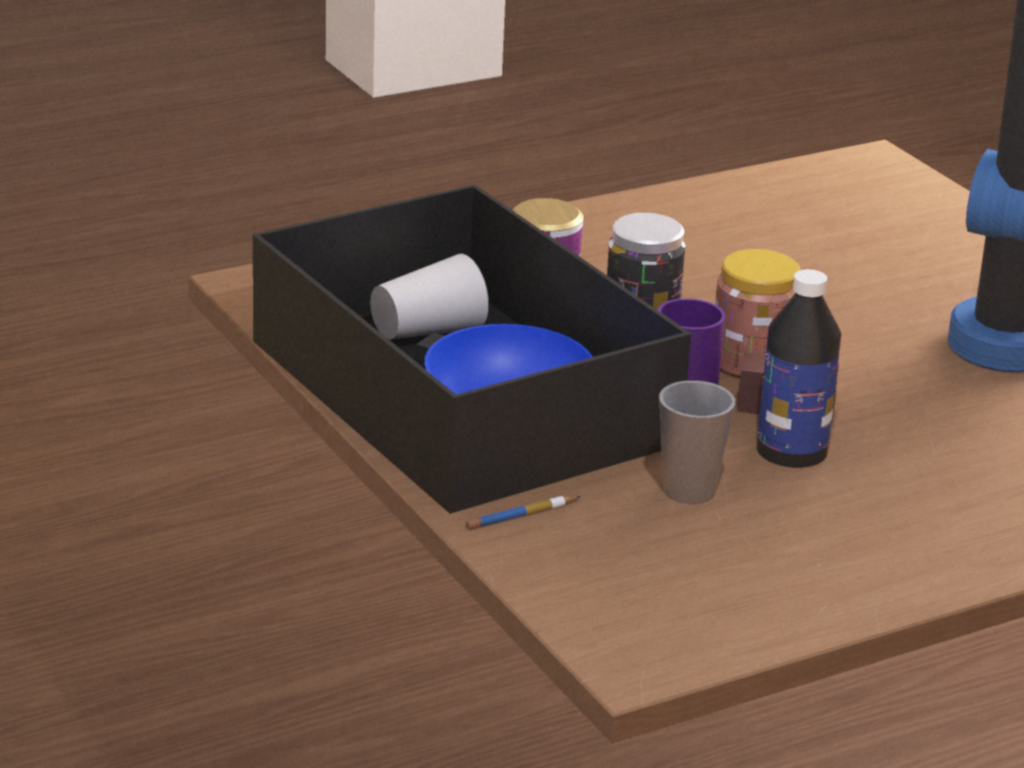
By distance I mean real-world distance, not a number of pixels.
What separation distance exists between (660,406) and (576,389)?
3.10 inches

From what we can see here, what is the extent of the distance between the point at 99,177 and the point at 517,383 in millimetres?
2661

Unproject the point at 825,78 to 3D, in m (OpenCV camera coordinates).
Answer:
(0.660, -0.643, 5.419)

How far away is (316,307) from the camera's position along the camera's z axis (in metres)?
2.46

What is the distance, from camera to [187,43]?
5.44 m

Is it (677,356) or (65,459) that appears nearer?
(677,356)

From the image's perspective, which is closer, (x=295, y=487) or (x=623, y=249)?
(x=623, y=249)

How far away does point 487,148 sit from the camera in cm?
501.9

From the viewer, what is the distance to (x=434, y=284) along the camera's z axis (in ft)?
8.46

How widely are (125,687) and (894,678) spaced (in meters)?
1.03

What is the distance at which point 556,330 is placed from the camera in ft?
8.52

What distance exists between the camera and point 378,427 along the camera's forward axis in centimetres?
241.1

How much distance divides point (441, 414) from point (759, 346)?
0.41 metres

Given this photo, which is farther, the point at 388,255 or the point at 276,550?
the point at 276,550

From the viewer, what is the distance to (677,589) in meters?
2.24

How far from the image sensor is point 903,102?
5320mm

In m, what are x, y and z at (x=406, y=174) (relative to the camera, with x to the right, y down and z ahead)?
(-0.200, -0.398, 4.894)

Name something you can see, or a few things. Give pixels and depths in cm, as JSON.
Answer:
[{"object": "pen", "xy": [519, 512], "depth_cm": 232.4}]
